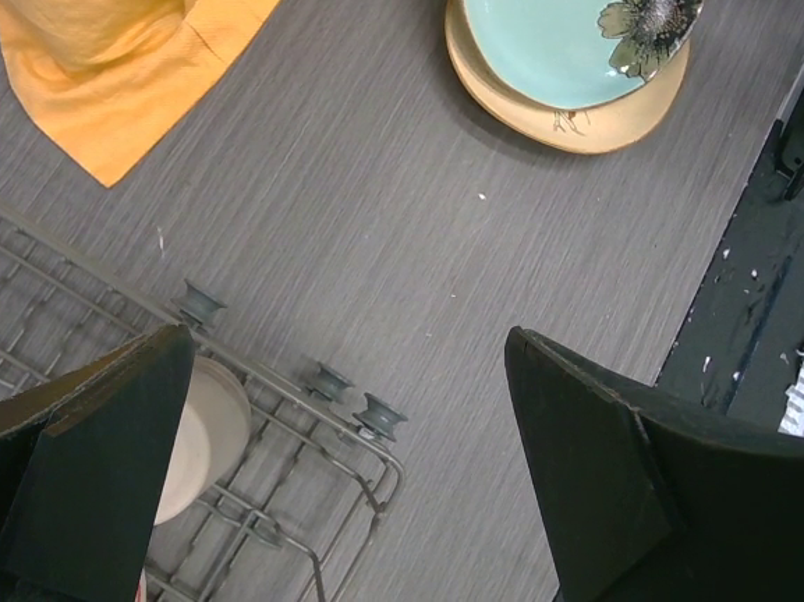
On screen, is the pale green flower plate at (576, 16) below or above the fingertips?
The pale green flower plate at (576, 16) appears above the fingertips in the picture.

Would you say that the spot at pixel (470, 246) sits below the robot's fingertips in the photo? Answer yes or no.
No.

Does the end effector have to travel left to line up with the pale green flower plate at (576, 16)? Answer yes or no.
No

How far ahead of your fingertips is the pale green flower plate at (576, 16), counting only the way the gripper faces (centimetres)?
I'd say 34.8 centimetres.

